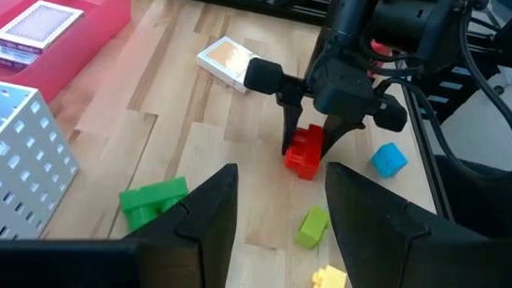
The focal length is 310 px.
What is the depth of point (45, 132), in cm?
25.9
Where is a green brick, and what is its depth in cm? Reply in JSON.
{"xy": [315, 222], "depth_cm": 30.5}
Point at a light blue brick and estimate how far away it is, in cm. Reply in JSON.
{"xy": [389, 160], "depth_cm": 37.6}
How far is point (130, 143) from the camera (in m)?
0.361
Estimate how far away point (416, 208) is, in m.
0.070
